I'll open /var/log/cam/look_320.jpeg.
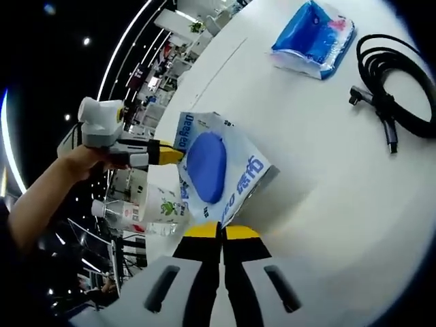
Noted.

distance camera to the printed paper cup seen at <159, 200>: 8 in
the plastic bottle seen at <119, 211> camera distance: 8 in
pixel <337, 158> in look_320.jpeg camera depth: 3 in
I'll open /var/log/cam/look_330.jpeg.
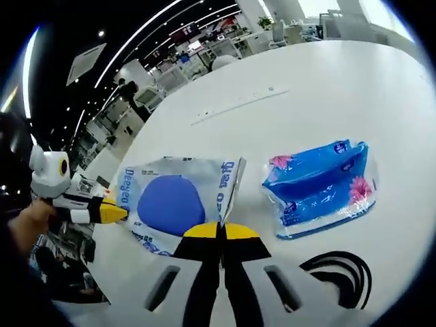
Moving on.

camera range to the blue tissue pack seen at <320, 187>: 5 in
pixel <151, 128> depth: 25 in
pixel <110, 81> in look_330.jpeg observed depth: 146 in
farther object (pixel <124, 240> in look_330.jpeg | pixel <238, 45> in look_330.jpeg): pixel <238, 45> in look_330.jpeg
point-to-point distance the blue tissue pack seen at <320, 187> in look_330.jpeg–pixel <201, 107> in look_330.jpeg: 17 in
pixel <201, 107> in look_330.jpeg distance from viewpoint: 18 in
